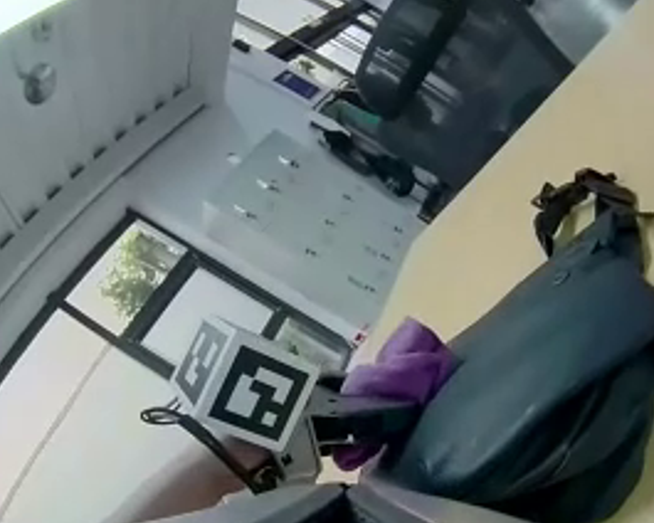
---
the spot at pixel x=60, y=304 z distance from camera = 2.6 m
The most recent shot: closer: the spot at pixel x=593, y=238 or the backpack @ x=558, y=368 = the backpack @ x=558, y=368
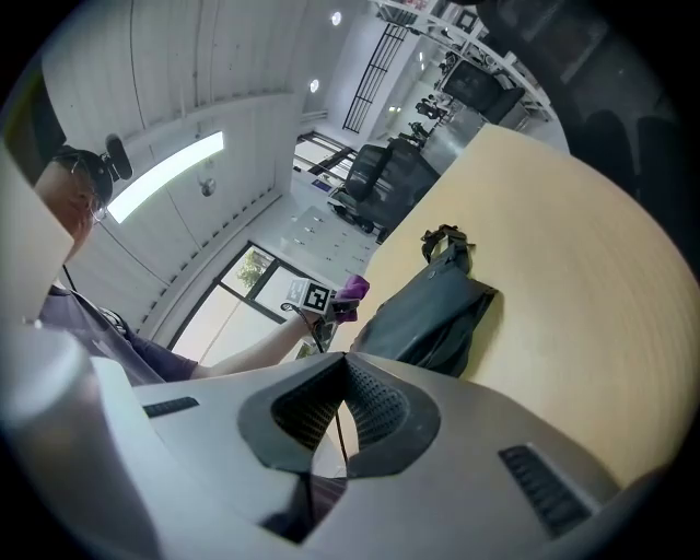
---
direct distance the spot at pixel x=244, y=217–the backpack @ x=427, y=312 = 3.4 m
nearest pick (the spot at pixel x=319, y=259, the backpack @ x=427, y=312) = the backpack @ x=427, y=312
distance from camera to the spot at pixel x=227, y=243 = 2.5 m
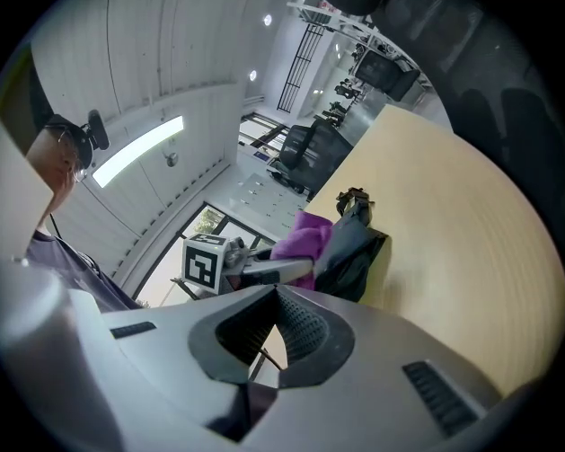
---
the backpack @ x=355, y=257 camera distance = 0.2 m
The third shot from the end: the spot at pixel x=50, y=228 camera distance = 2.4 m
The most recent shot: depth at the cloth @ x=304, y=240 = 0.2 m
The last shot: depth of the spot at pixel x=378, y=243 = 0.2 m
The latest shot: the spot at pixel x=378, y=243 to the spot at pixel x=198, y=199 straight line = 3.4 m
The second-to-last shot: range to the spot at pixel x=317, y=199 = 3.6 m
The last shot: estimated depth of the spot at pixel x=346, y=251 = 0.2 m
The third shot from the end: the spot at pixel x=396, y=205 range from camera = 2.9 m
